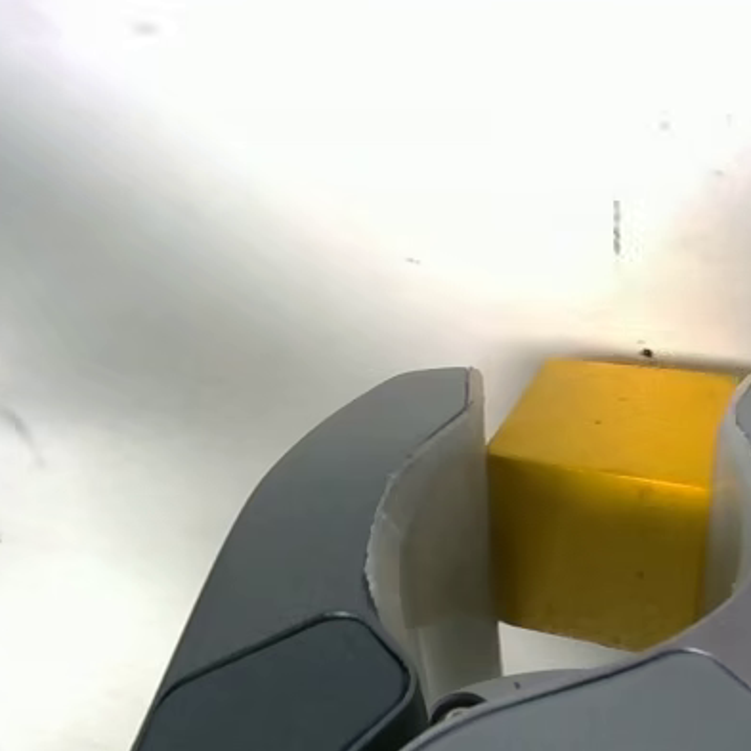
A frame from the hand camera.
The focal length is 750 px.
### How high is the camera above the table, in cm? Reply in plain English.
The camera is at 17 cm.

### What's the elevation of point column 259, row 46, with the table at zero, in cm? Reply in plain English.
It's 0 cm up.

